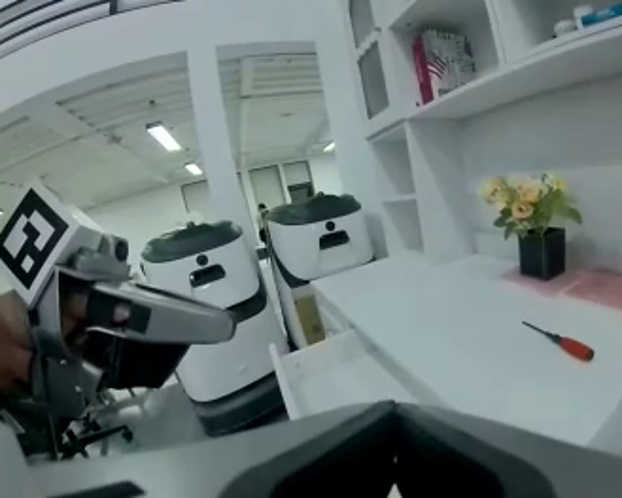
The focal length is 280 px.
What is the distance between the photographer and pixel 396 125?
0.917 metres

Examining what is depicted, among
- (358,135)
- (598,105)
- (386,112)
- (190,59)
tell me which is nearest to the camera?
(598,105)

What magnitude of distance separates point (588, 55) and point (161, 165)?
5216mm

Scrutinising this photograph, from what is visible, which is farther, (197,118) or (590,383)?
(197,118)

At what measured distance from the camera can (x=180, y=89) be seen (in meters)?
2.949

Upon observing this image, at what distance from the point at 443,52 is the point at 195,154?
448.6 cm

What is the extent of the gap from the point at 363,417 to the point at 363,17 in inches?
49.99

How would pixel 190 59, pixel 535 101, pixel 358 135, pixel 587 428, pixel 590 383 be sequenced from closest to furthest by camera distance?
pixel 587 428, pixel 590 383, pixel 535 101, pixel 358 135, pixel 190 59

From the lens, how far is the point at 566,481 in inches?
1.38

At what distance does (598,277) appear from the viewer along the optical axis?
0.453m

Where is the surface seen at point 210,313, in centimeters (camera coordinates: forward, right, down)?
(21.9, -7.7, 4.7)

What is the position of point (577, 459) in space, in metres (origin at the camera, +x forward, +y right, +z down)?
(0.041, 0.064, 0.055)

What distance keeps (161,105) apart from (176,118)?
33.4cm

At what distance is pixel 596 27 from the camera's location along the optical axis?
0.807 ft

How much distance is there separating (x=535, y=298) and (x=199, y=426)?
1.896 meters

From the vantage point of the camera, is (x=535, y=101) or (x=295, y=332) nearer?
(x=535, y=101)

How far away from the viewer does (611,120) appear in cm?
40.0

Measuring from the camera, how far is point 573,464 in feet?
0.129

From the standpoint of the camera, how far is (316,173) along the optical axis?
4.139m

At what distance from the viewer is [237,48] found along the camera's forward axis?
2.082 metres

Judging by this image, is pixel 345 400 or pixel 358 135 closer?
pixel 345 400

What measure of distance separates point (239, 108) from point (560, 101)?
3751 mm

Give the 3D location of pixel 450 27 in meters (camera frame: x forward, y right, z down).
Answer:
(0.765, 0.419, -0.775)
